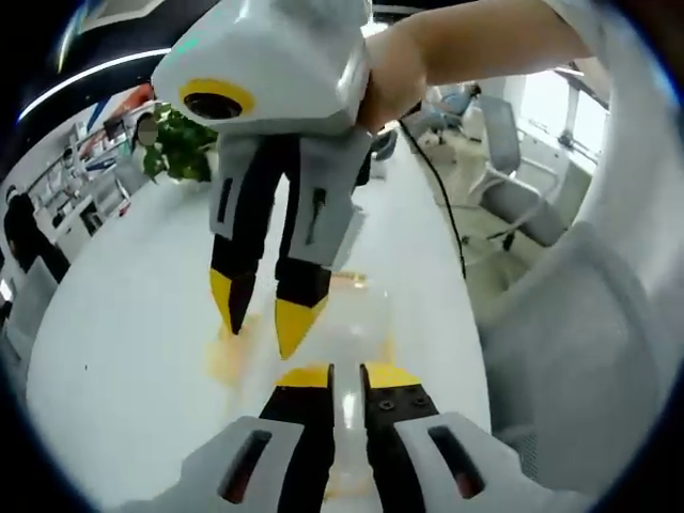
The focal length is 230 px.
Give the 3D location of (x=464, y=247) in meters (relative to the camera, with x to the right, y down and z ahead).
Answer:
(0.800, -0.067, 1.417)

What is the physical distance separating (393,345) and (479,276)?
125.3 centimetres

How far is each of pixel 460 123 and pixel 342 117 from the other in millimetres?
3123

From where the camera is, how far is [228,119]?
65 mm

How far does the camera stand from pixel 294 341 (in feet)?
0.387

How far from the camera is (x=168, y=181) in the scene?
67.1cm

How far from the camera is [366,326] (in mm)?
239

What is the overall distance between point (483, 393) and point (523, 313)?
0.307ft

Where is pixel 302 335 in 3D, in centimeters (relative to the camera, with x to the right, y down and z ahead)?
(-2.4, 4.2, 11.6)

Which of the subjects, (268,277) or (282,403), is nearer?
(282,403)

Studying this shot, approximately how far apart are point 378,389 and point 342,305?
17.9cm

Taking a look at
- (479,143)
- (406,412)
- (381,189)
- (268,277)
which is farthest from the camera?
(479,143)

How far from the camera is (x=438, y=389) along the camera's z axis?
0.596 feet

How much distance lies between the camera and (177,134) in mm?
355

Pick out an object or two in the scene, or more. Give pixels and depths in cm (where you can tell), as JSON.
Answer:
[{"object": "black cable", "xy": [449, 206]}, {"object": "white table", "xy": [118, 321]}, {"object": "potted plant", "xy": [182, 145], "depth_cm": 38.5}, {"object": "clear plastic food container", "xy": [359, 321]}]

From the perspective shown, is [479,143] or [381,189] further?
[479,143]

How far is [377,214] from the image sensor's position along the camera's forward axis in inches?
15.54

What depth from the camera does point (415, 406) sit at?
0.220 ft
